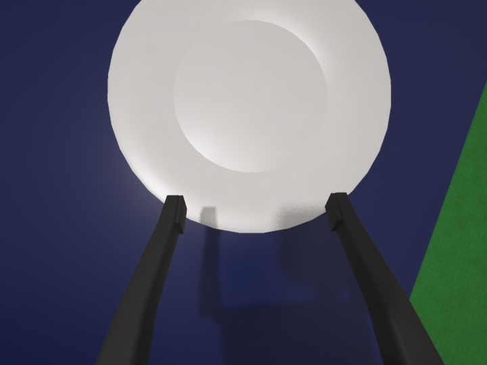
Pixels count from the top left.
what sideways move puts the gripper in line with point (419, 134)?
right by 5.8 inches

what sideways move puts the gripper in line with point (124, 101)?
left by 3.9 inches

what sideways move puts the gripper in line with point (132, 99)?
left by 3.6 inches

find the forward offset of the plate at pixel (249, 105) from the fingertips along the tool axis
4.0 inches

